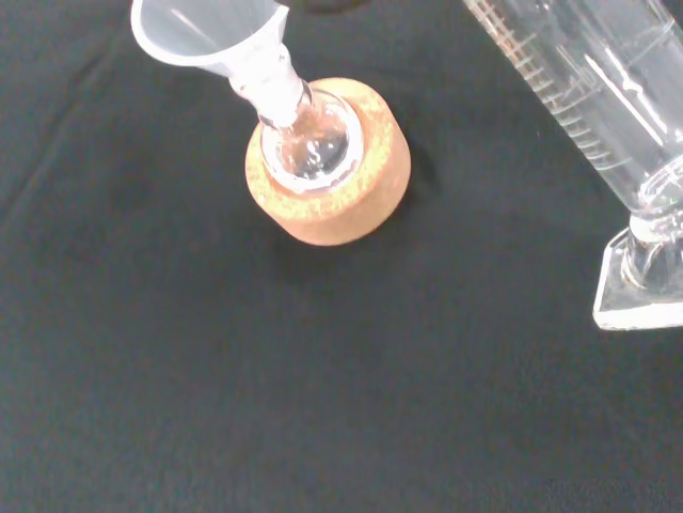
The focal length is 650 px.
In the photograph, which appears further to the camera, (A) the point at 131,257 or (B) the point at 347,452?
(A) the point at 131,257

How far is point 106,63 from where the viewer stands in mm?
454

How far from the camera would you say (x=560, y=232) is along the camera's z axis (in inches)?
11.48

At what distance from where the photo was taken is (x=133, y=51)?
44.7 centimetres

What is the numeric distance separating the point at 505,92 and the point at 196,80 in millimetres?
196

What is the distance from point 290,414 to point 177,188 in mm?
157

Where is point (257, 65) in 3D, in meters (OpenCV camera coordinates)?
(-0.033, -0.073, 0.248)

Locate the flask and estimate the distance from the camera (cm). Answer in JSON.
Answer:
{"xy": [311, 144], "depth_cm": 30.4}

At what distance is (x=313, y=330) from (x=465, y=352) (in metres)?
0.08

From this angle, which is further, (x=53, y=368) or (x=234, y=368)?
(x=53, y=368)

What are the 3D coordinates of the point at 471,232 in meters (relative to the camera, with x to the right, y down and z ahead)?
(0.060, -0.012, 0.307)

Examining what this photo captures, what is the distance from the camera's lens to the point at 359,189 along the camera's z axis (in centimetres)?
30.7

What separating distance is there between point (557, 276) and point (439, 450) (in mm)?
91

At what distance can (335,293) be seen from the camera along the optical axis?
322 mm

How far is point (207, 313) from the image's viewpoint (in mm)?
345

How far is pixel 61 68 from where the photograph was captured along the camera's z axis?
46.9cm

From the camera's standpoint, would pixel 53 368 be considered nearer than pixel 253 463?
No

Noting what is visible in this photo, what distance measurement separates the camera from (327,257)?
1.086 feet
